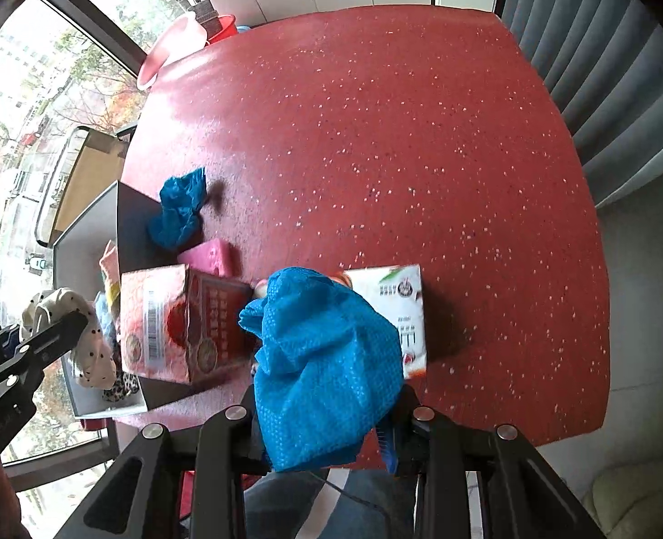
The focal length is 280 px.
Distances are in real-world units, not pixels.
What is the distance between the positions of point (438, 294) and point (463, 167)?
0.527 ft

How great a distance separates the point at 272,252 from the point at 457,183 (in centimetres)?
23.4

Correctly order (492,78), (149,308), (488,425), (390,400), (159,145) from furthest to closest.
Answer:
(159,145)
(492,78)
(488,425)
(149,308)
(390,400)

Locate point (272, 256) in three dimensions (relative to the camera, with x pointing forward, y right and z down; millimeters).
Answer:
(321, -68, -15)

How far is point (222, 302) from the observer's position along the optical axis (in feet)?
0.69

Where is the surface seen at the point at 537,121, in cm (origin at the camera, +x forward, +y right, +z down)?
(29.0, 30.4, -22.7)

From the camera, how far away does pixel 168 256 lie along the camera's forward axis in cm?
33.7

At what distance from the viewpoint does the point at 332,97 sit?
34.7 cm

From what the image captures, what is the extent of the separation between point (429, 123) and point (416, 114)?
23 millimetres

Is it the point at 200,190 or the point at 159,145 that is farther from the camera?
the point at 159,145

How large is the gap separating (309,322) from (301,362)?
14 millimetres

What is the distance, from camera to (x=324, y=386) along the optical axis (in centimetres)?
7.3

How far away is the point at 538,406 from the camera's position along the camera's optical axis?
240mm

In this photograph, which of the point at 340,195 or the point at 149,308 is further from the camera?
the point at 340,195

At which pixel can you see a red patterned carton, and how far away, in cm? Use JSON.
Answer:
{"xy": [178, 326], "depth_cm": 15.7}

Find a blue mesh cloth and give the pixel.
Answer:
[322,368]

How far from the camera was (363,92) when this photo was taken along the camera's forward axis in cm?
34.0

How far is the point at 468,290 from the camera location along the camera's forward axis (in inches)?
10.98

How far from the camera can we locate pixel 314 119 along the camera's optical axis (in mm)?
345
